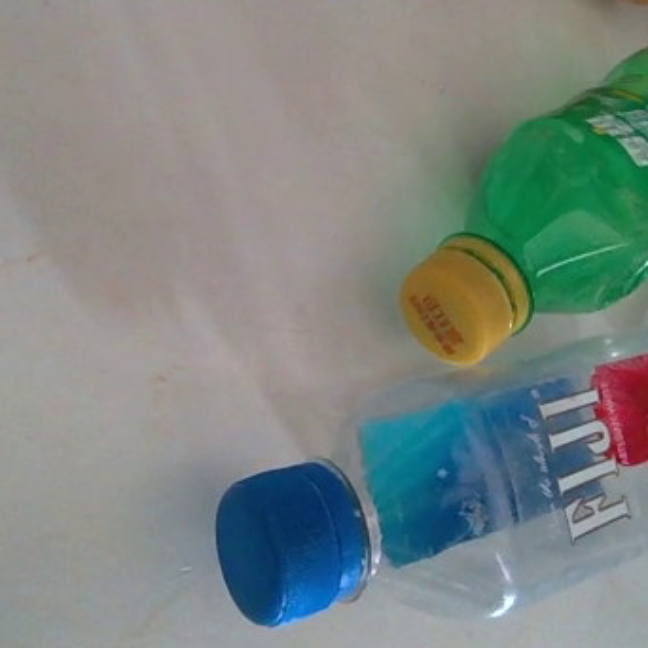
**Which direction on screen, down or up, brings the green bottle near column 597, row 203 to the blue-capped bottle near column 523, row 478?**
Down

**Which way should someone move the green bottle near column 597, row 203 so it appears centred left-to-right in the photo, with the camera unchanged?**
Left

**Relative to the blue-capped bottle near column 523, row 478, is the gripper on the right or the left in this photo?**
Left

